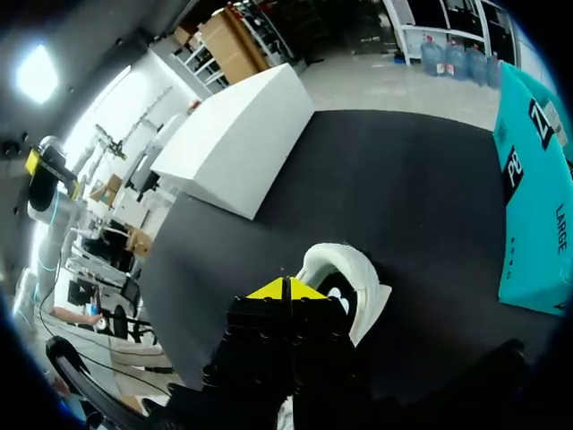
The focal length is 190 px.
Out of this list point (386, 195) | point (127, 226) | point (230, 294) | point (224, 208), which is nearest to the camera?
point (386, 195)

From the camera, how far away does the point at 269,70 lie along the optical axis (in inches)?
13.08

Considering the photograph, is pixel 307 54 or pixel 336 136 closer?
pixel 336 136

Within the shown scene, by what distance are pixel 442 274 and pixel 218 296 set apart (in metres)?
0.341

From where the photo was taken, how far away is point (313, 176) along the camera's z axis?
319 mm

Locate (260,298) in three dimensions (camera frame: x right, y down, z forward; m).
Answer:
(-0.014, 0.044, 0.089)

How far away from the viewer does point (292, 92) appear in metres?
0.335

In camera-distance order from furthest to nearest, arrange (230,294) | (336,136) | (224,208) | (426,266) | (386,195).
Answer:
1. (224,208)
2. (336,136)
3. (230,294)
4. (386,195)
5. (426,266)

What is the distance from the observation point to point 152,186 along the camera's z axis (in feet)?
3.798

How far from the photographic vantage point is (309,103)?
0.388 meters

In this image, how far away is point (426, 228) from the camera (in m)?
0.191

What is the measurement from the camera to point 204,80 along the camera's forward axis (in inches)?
135.56

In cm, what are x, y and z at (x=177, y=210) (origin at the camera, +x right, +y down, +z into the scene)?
(-34.2, -0.1, 51.9)

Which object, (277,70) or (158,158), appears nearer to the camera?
(277,70)

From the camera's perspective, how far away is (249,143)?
0.949 ft

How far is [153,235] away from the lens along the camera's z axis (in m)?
2.399

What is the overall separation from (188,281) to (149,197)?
3.709 m

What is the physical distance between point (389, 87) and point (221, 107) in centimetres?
193.0

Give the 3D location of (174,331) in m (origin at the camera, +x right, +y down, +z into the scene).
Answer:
(-0.258, 0.273, 0.307)

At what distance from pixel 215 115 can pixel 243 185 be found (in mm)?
174

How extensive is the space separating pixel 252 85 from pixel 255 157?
0.536 feet

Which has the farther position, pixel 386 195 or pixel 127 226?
pixel 127 226

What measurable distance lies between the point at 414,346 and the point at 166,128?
1.697 metres
